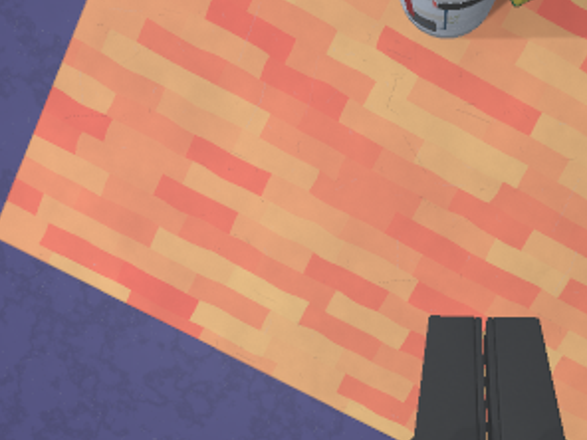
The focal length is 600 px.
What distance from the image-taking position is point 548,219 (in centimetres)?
41.2

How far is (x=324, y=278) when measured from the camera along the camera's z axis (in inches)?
18.05

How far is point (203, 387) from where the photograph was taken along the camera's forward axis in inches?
58.79

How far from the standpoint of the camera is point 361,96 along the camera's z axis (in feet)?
1.416

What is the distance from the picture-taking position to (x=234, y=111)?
45.5cm
